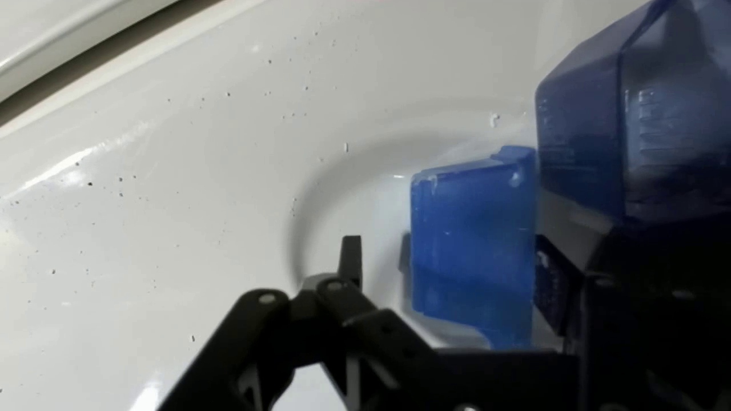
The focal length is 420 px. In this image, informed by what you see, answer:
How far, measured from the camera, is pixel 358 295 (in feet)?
0.388

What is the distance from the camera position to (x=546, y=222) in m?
0.219

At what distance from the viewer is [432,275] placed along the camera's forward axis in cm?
16.5

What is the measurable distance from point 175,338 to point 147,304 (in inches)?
0.84

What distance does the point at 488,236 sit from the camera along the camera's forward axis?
0.512 feet

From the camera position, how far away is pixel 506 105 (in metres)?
0.208

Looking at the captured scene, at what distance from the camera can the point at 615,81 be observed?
0.502 ft

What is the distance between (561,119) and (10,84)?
0.255 m

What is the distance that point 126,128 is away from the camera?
188mm

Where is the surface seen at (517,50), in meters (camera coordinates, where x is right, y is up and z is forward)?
(0.073, 0.077, 0.205)

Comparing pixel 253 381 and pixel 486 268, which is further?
pixel 486 268

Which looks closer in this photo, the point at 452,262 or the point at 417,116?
the point at 452,262

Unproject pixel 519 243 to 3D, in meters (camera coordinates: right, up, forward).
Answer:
(0.055, -0.013, 0.154)

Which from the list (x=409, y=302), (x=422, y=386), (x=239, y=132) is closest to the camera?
(x=422, y=386)

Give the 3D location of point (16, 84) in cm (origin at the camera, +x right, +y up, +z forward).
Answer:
(-16.6, 5.8, 19.8)

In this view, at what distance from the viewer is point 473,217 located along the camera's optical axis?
156 mm

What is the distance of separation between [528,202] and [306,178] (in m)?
0.101

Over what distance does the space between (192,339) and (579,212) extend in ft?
0.678

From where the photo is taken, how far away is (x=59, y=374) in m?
0.197

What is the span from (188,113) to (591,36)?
0.198 meters

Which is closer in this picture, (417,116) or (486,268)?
(486,268)

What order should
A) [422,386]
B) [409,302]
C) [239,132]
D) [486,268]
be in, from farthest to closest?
[409,302] > [239,132] > [486,268] > [422,386]

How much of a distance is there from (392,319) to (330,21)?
0.487 ft
